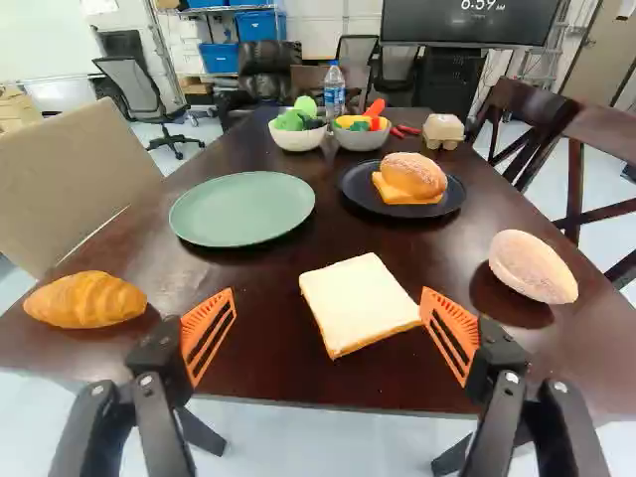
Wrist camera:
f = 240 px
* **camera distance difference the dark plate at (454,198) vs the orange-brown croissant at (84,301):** 207 mm.
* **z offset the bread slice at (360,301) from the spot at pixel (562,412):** 180 mm.
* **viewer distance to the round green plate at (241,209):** 444 mm.
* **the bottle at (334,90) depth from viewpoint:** 701 mm.
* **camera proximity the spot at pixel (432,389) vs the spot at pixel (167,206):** The spot at pixel (432,389).
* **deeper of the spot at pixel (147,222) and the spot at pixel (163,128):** The spot at pixel (163,128).
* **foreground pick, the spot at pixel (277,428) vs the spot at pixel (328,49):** The spot at pixel (277,428).
